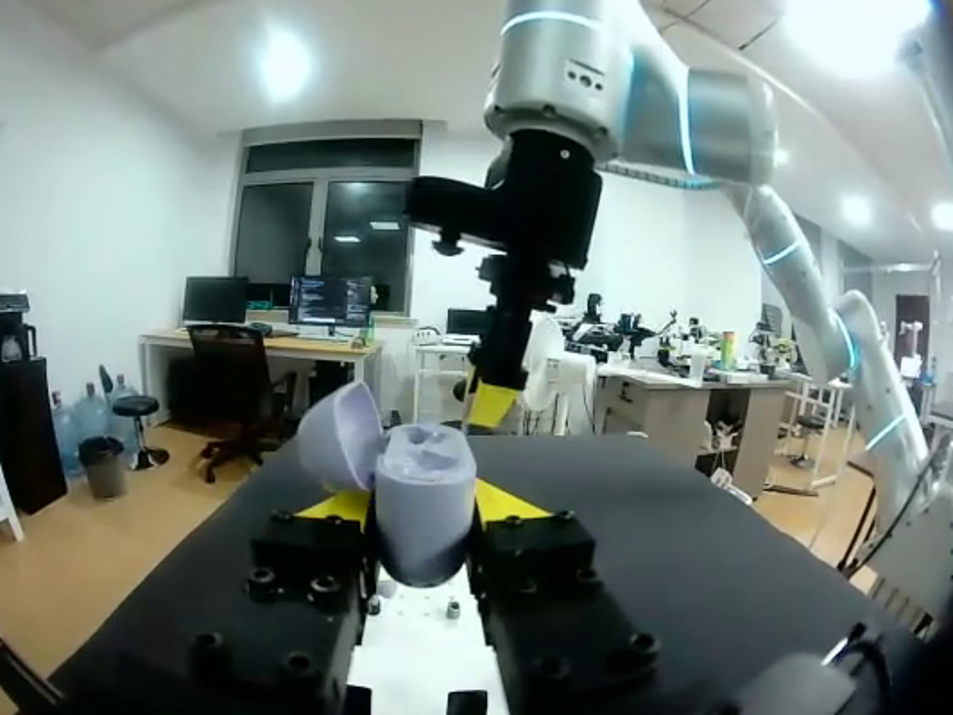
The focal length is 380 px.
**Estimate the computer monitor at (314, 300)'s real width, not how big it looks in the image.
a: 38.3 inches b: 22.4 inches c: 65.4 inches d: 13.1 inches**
d

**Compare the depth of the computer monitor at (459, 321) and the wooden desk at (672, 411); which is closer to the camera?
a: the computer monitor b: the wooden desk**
b

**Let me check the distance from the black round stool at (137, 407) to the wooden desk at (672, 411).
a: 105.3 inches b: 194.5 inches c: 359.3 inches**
a

